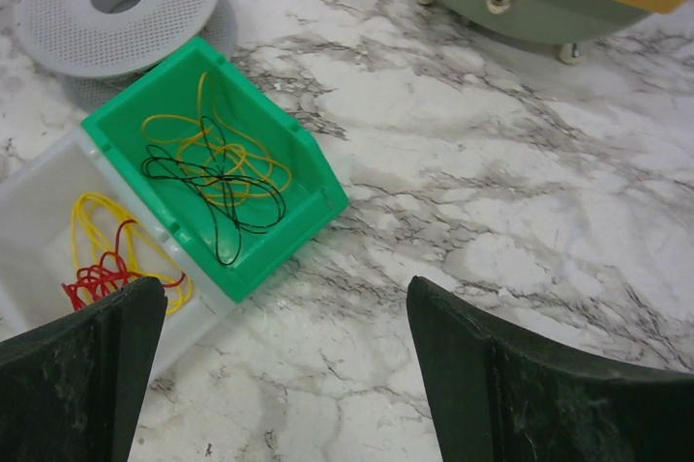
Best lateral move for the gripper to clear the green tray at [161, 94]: right.
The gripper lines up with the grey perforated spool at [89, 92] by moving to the left.
